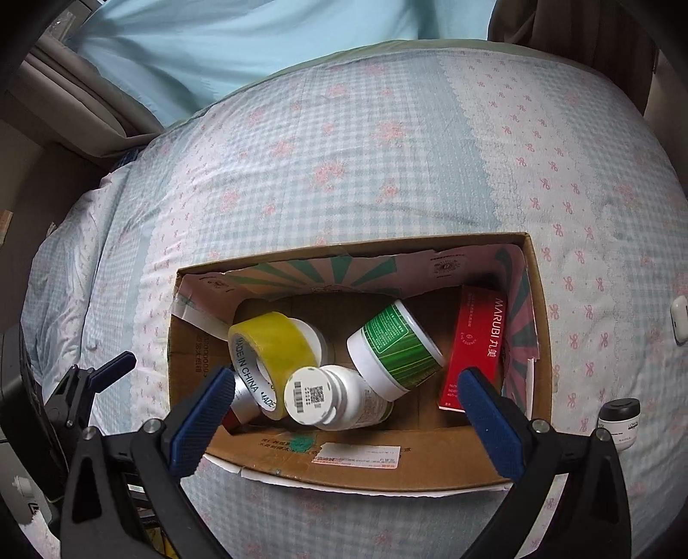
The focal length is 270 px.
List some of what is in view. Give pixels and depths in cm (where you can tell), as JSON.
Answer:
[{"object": "red carton", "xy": [475, 348], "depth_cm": 19.1}, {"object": "light blue sheet", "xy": [257, 38]}, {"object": "green-labelled tub", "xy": [396, 348], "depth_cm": 18.7}, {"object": "small black-capped jar", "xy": [619, 423]}, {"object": "yellow tape roll", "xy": [270, 351], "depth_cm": 19.8}, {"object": "white pill bottle", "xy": [339, 397], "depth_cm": 16.3}]

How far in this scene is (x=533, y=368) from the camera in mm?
137

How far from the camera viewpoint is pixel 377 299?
261 mm

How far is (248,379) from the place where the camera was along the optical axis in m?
0.234

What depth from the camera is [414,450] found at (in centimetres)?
17.6

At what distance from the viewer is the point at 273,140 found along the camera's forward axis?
0.379 metres

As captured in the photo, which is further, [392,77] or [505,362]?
[392,77]

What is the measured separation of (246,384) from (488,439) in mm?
218

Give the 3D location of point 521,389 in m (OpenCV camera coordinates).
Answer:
(0.131, 0.070, 0.154)

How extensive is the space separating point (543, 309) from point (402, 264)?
10.5 cm

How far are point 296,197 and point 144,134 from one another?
0.932 m

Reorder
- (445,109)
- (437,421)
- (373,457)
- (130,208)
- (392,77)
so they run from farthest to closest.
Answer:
(130,208) → (392,77) → (445,109) → (437,421) → (373,457)

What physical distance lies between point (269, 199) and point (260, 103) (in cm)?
29.3

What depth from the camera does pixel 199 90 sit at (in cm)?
66.7

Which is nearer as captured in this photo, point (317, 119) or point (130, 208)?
point (317, 119)

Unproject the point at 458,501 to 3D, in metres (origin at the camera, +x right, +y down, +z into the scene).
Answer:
(0.115, 0.210, 0.187)

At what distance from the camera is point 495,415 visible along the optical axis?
74mm

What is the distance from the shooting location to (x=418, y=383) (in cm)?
19.4
